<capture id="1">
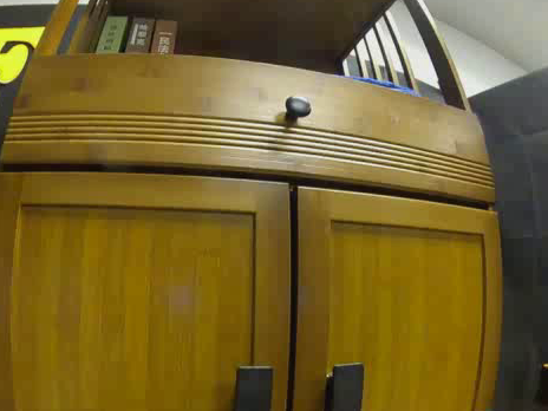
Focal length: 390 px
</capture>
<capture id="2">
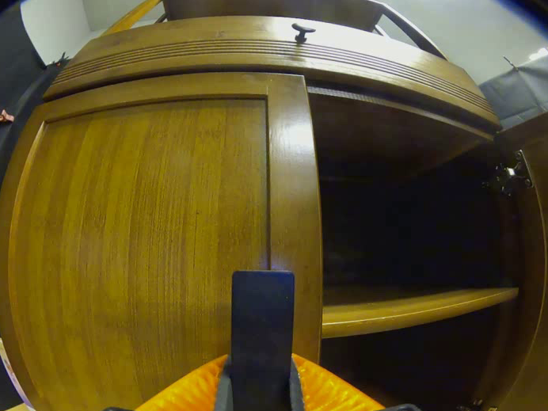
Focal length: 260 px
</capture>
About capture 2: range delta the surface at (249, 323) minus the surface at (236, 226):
-4 cm
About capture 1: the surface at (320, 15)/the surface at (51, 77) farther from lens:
The surface at (320, 15)
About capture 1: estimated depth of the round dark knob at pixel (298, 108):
36 cm
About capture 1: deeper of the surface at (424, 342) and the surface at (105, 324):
The surface at (424, 342)
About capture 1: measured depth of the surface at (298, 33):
82 cm
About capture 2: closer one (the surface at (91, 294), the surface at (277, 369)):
The surface at (277, 369)
